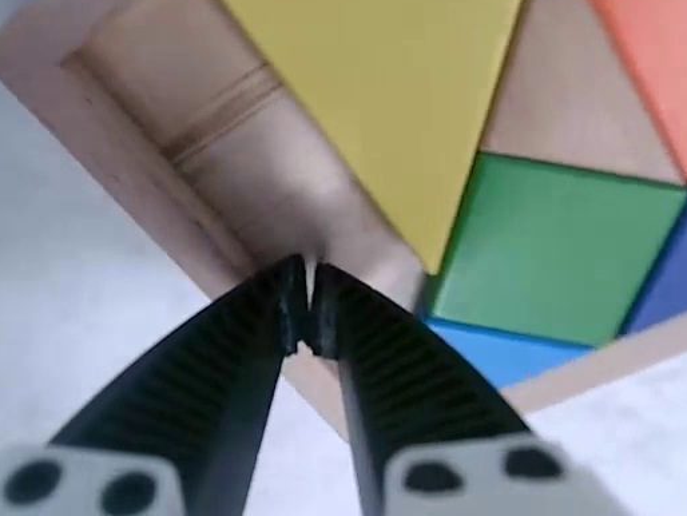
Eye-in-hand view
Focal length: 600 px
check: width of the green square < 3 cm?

no

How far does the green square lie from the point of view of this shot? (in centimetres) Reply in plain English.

That's 14.5 cm.

